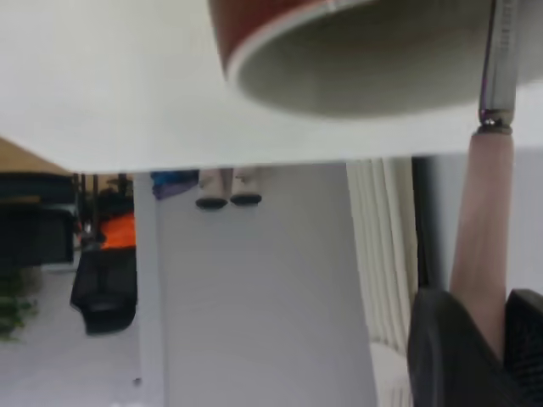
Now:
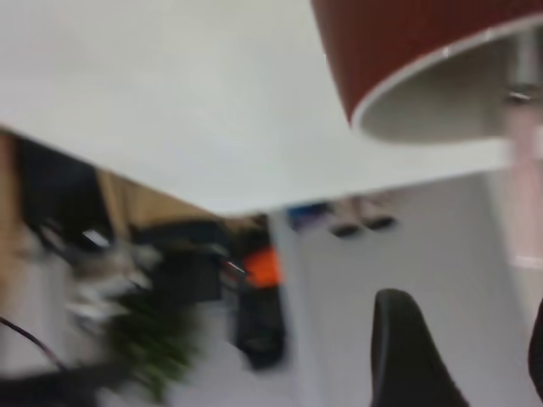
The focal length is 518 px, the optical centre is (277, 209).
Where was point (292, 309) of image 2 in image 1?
[145, 277]
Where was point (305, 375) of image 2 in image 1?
[151, 345]
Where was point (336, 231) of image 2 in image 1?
[200, 202]
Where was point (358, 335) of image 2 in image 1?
[210, 307]
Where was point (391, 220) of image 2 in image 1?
[256, 198]
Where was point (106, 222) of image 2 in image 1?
out of view
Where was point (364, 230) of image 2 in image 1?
[228, 204]
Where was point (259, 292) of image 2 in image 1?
[111, 256]
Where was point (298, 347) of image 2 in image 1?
[146, 316]
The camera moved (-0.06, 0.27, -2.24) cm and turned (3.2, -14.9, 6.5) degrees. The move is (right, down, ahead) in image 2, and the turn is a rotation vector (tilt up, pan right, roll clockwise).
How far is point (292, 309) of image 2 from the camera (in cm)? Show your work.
Match in image 1: (145, 277)
Lens distortion: small
Corrected for the turn = (145, 277) rotated by (-3.2, 14.9, -6.5) degrees = (292, 311)
Shift in y = 311 - 309 = 2 px, too small to triangulate
Depth ≈ 156.7 cm
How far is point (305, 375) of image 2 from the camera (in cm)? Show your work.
Match in image 1: (151, 345)
Lens distortion: small
Corrected for the turn = (151, 345) rotated by (-3.2, 14.9, -6.5) degrees = (305, 378)
Shift in y = 378 - 375 = 3 px, too small to triangulate
Depth ≈ 152.9 cm
